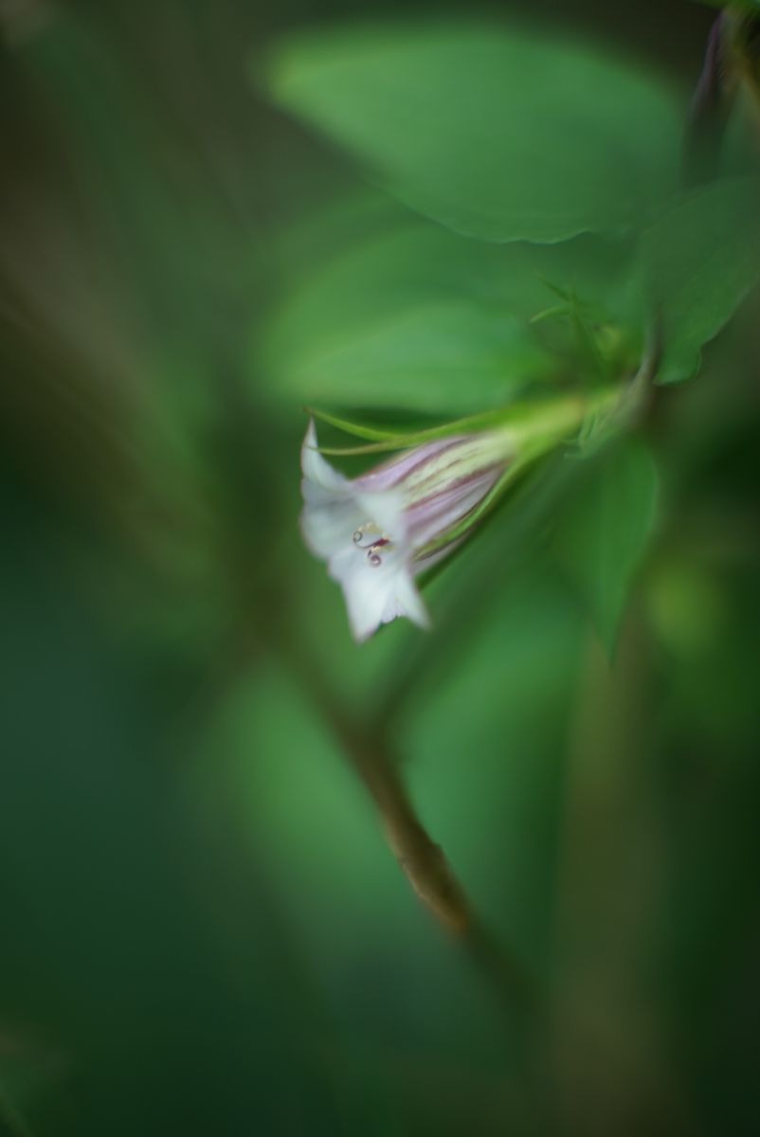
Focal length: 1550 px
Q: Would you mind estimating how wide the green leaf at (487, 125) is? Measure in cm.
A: ~1.8 cm
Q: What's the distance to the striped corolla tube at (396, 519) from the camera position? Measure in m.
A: ~0.119 m
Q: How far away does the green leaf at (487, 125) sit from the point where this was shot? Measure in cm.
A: ~13.6 cm
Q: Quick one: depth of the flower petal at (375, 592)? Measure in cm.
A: ~12.4 cm
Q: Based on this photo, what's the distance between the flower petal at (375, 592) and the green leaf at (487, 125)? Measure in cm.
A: ~4.4 cm
